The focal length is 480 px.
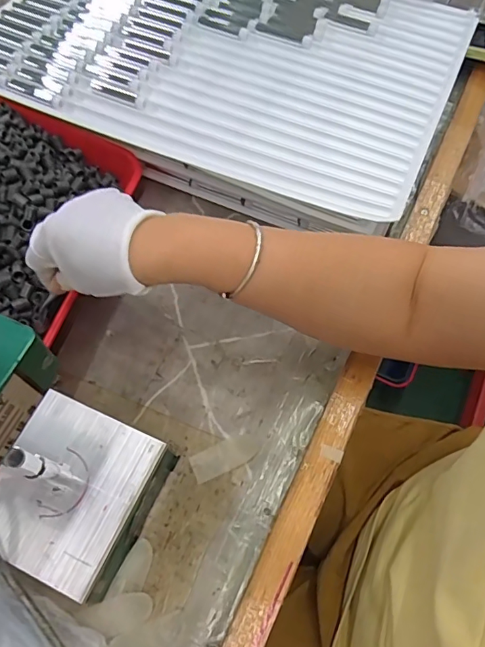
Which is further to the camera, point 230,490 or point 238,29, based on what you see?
point 238,29

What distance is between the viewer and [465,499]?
0.885ft

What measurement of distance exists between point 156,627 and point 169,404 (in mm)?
176

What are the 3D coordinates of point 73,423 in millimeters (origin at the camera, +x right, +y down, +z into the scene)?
(-133, 79, 374)

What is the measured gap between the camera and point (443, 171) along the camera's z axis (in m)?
0.527

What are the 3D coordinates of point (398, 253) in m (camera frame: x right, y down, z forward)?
(0.113, -0.050, 0.347)

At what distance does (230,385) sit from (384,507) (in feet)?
0.601

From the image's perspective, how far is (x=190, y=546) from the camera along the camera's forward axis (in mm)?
379

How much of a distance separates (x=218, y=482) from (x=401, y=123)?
0.392 meters

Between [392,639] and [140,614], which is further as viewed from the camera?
[140,614]

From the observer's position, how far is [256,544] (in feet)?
1.239

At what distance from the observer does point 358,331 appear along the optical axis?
14.35 inches

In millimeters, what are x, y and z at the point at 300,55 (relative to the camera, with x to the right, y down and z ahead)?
(63, -289, 530)

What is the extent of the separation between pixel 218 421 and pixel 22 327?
0.867 feet

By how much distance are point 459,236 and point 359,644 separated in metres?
0.656

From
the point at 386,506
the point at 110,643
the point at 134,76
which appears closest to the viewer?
the point at 110,643

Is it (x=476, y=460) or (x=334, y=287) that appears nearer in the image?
(x=476, y=460)

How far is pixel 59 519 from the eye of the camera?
0.344 metres

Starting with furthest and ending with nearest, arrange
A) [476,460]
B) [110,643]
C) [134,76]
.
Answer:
[134,76]
[110,643]
[476,460]

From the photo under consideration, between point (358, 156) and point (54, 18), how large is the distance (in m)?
0.371

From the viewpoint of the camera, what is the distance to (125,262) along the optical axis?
0.340 m

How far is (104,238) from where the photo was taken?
343 mm

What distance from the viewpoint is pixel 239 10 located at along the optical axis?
560mm
